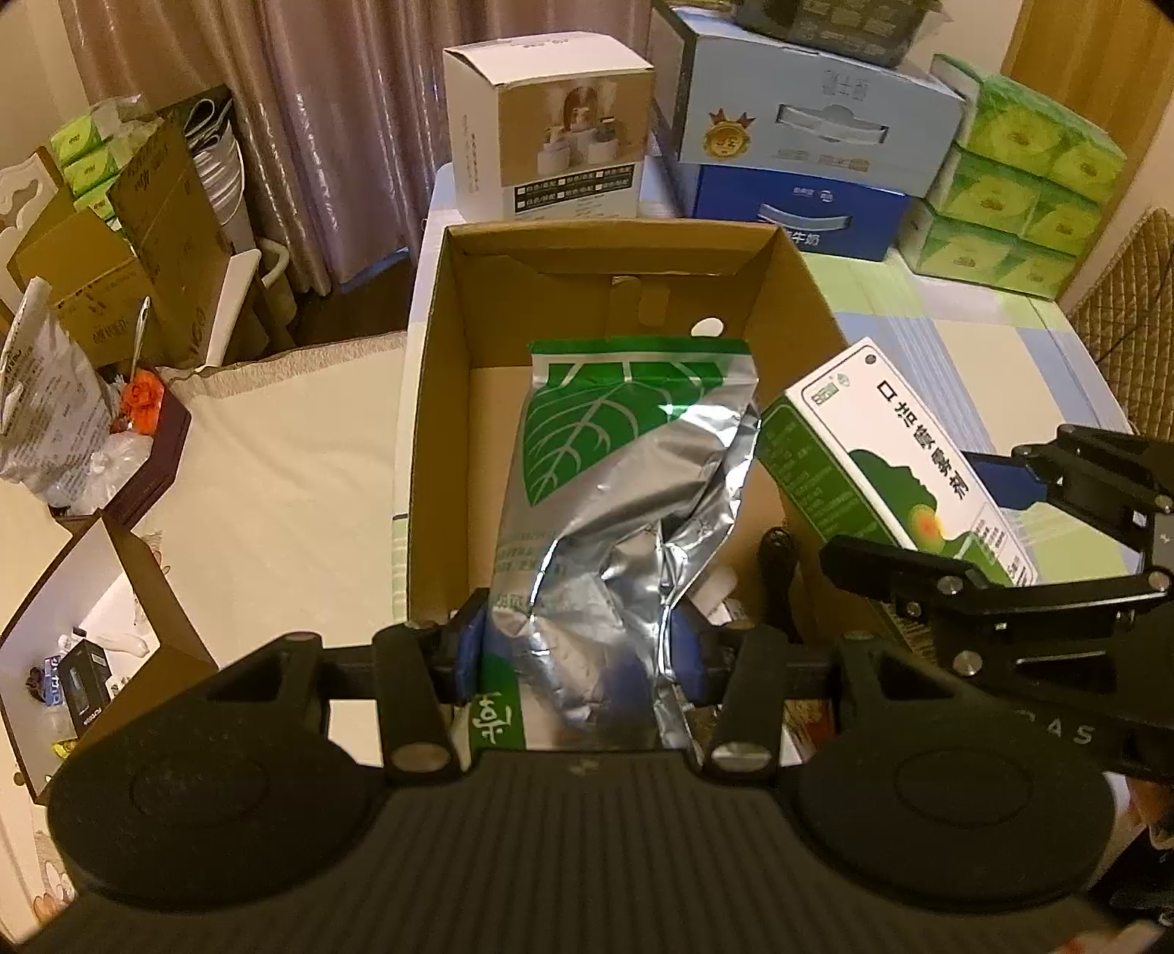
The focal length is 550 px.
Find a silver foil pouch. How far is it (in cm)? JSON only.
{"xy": [633, 448], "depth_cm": 13.2}
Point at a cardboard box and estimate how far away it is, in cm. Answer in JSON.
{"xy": [548, 117], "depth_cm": 33.8}
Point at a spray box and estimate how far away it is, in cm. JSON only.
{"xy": [853, 448], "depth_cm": 14.8}
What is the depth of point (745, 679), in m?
0.080
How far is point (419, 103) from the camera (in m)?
1.139
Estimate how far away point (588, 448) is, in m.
0.134
